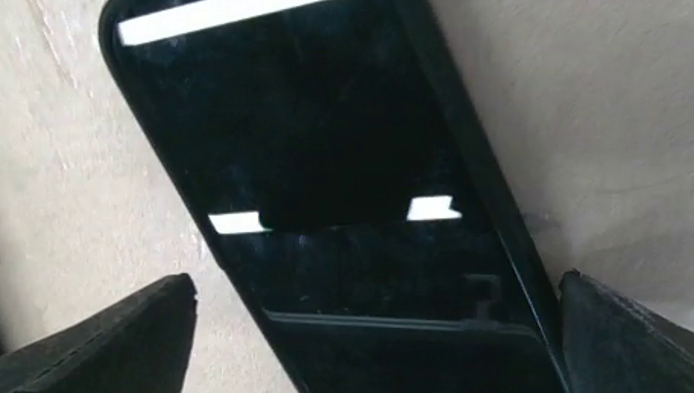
How far is it from the spot at pixel x=535, y=234 over to the spot at pixel x=132, y=152, in cm? Round it.
11

How far is it from the spot at pixel x=20, y=377 over to the spot at pixel x=442, y=126, in cm? Round it.
9

How far is it from the spot at pixel x=538, y=377 over to the spot at pixel x=378, y=229, in cm? Round it.
5

What's the additional depth of the spot at pixel x=132, y=152 compared with the spot at pixel x=378, y=229, in cm? Round it.
3

Tell me the distance between the camera and the spot at pixel x=442, y=126. I need it in cm. Round it.
13

Check: the spot at pixel x=586, y=199 nearer than 7 cm to camera?
no

How far is the spot at pixel x=20, y=377 from me, looking through this camera, in cm? Round it.
9

What distance separates the spot at pixel x=538, y=377 from the camera, in cm? Round it.
15

